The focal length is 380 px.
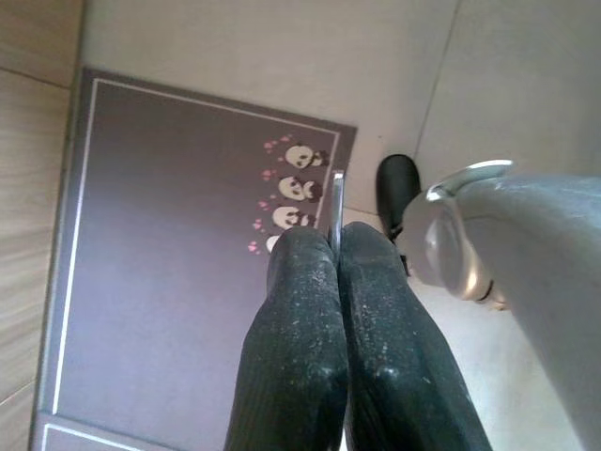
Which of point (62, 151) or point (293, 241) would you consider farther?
point (62, 151)

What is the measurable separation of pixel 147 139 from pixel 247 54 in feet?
0.725

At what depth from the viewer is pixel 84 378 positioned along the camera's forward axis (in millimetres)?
746

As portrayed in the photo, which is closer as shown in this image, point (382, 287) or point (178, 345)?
point (382, 287)

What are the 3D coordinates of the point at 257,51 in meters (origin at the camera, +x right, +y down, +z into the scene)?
(-0.075, -0.283, 0.607)

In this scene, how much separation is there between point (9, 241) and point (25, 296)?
11.4 centimetres

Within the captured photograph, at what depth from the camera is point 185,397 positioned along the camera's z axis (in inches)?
28.53

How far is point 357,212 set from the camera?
0.638 m

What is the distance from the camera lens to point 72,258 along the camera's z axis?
0.701 metres

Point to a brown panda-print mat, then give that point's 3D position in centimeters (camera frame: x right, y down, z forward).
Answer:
[179,264], at (-22.4, 6.9, 68.0)

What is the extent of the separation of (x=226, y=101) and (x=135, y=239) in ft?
0.967

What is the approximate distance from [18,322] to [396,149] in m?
0.687

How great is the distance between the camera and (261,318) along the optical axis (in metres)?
0.064

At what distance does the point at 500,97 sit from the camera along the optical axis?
1.925 feet

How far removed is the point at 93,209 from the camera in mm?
679

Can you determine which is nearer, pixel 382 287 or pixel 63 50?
pixel 382 287

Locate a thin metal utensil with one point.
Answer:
(335, 201)

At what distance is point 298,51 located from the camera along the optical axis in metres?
0.601

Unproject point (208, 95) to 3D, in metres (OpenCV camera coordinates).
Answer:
(-0.160, -0.217, 0.624)
